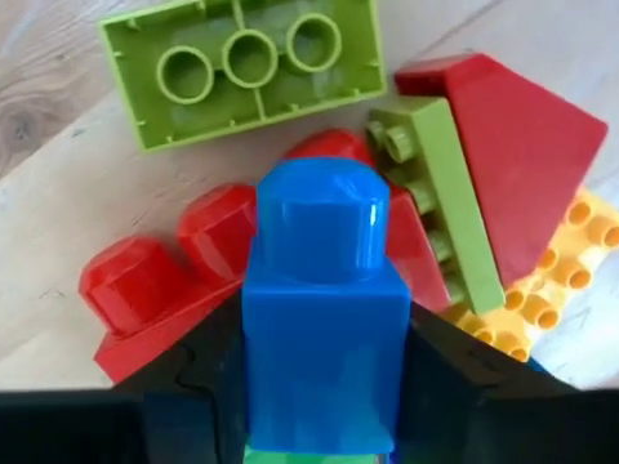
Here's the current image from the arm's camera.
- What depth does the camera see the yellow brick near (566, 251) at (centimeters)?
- 13.5 cm
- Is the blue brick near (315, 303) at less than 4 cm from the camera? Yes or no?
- no
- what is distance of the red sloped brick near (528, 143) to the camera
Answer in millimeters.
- 110 mm
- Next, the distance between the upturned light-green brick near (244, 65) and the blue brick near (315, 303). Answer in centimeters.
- 6.2 cm
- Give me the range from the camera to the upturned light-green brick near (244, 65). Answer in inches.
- 4.0 in
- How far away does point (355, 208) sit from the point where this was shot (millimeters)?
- 79 mm
